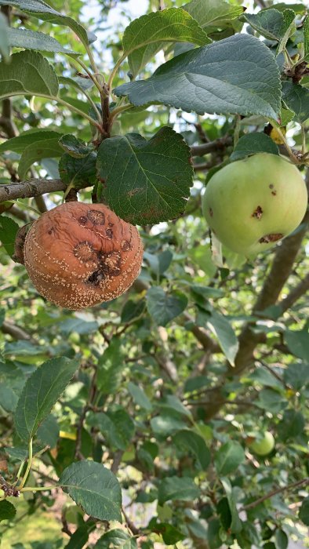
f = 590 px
How far is point (99, 258) from where the picture was taken? Use centimetres. Leave out the unit.
Answer:
34.0
How far back from the lens is the apple leaf at (215, 80)? Use centimetres. Leave out the unit.
Answer:
29.4
Could you tell me how far apart the apple leaf at (215, 80) and the rotting brown apple at (82, 255) really are? Use centimetres. Leave out the unit.
Answer:
11.8
Would you say the rotting brown apple at (82, 255) sits under 60 centimetres away from the camera? Return a boolean.
Answer:
True
